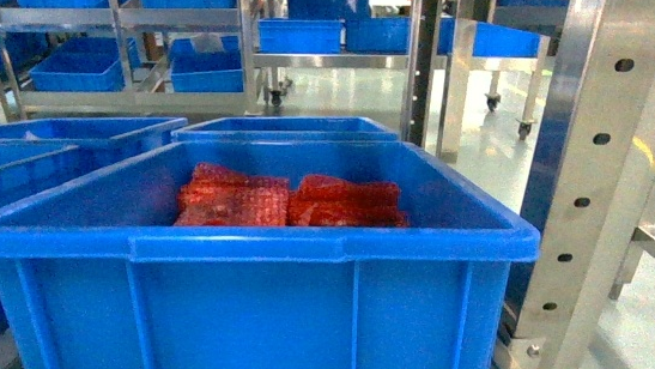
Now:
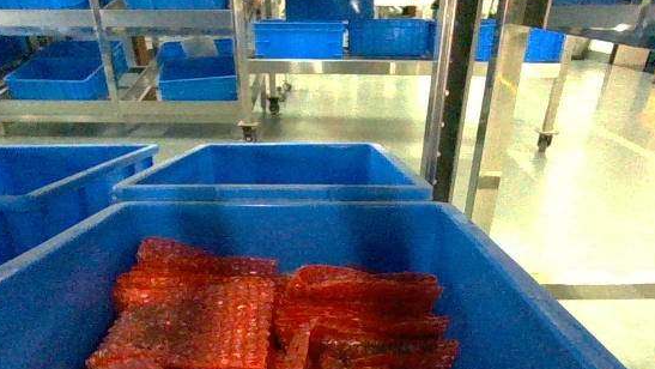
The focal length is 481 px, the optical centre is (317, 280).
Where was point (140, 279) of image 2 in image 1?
[196, 189]
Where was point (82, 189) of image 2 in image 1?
[139, 142]
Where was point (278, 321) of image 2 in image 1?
[291, 209]
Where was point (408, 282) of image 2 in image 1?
[377, 186]
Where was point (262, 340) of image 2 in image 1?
[282, 215]
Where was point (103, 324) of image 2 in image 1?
[173, 214]
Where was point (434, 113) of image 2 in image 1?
[407, 87]
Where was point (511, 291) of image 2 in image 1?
[430, 168]
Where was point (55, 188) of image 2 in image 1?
[125, 136]
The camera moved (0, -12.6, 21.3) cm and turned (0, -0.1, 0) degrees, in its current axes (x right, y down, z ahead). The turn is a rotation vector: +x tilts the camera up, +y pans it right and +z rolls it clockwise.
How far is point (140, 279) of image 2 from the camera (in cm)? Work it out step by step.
In image 1: (196, 189)
Lens distortion: small
With the camera's turn undone = (196, 189) rotated by (0, 0.1, 0) degrees = (197, 189)
Shift in y = 189 - 279 = -90 px
Pixels from centre = 189 - 280 = -91 px
Depth = (focal length * move down - pixels from centre * move ahead) / shift = (481 * (-12.6) - (-91) * 21.3) / (-90) = (-6060.6 - (-1938.3)) / (-90) = -4122.3 / (-90) = 45.8 cm
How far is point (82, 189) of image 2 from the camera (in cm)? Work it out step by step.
In image 1: (139, 142)
Lens distortion: small
With the camera's turn undone = (139, 142) rotated by (0, 0.1, 0) degrees = (140, 142)
Shift in x = 140 - 82 = 58 px
Pixels from centre = 140 - 317 = -177 px
Depth = (focal length * move right - pixels from centre * move ahead) / shift = (481 * 0 - (-177) * 21.3) / 58 = (0 - (-3770.1)) / 58 = 3770.1 / 58 = 65.0 cm
